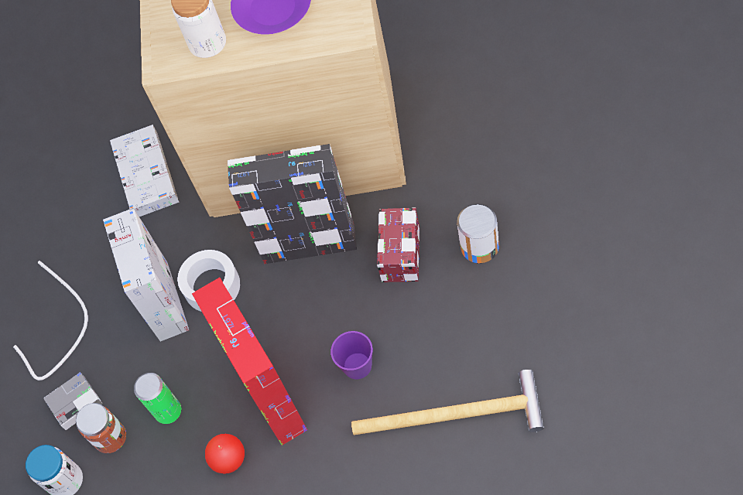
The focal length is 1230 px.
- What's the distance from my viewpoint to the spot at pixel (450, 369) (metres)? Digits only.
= 2.27
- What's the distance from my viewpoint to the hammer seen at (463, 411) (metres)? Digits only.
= 2.20
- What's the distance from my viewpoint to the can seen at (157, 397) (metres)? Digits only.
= 2.18
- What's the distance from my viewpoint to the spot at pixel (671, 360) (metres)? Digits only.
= 2.22
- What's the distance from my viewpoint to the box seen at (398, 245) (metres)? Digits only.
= 2.32
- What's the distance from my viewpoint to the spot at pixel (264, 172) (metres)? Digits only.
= 2.16
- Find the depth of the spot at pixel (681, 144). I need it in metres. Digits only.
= 2.42
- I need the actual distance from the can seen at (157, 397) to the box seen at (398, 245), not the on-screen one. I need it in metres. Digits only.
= 0.53
